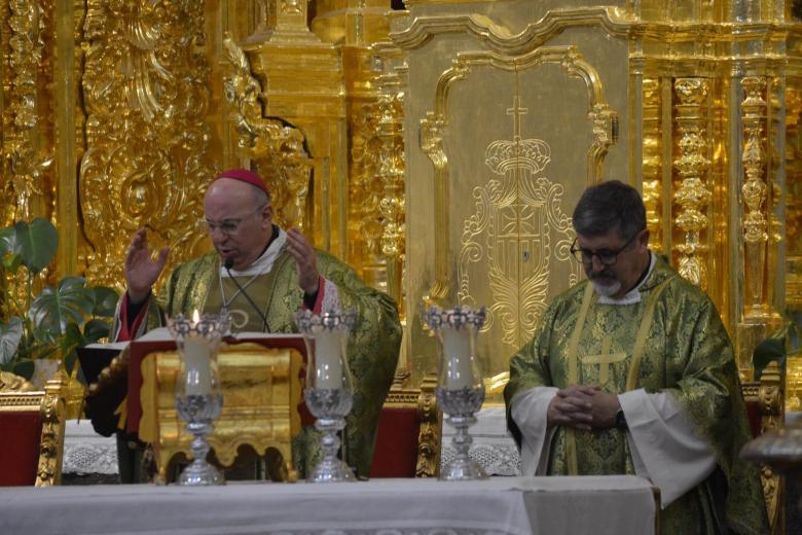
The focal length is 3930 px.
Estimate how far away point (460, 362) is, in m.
11.176
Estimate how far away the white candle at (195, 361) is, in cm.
1074.6
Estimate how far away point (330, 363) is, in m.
10.999
